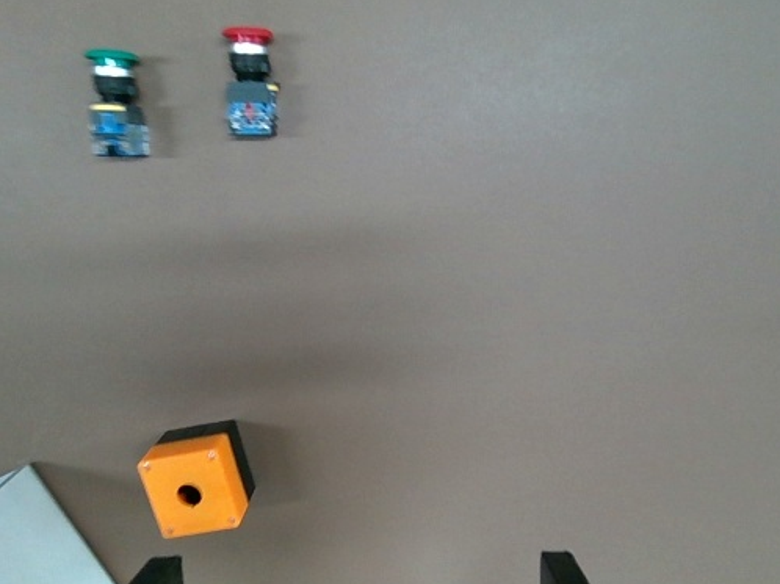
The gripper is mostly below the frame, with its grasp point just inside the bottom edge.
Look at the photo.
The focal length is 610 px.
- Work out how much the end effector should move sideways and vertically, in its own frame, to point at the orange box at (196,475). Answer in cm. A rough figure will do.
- 16 cm to the left; 9 cm down.
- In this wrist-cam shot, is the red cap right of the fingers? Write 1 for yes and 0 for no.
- 0
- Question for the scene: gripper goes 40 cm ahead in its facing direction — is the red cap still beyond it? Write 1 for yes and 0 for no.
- 0
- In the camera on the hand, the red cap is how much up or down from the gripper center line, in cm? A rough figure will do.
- 26 cm up.
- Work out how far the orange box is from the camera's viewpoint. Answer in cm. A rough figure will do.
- 52 cm.
